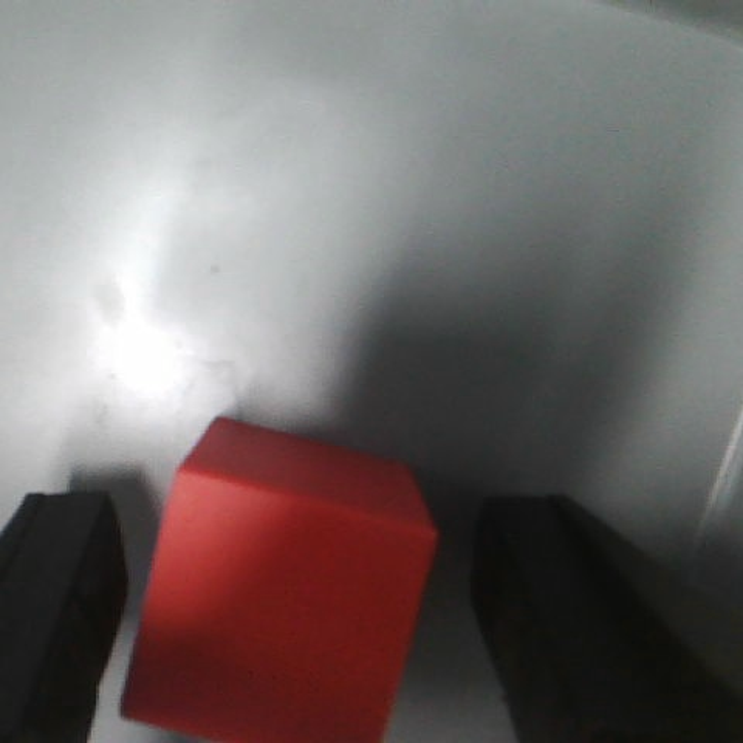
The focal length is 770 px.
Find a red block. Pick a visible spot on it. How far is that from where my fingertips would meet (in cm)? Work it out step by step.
Where the fingertips would meet: at (287, 541), depth: about 12.0 cm
Red block: at (296, 542), depth: about 10.2 cm
Forward = object depth - fingertip depth = 10.2 - 12.0 = -1.8 cm
Right of the fingertips: about 0.1 cm
Down from the fingertips: about -0.4 cm
Distance = sqrt(forward^2 + right^2 + down^2) = sqrt((-1.8)^2 + 0.1^2 + (-0.4)^2) = 1.8 cm
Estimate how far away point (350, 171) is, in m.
0.135
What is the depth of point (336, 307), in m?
0.137
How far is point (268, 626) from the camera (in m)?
0.103
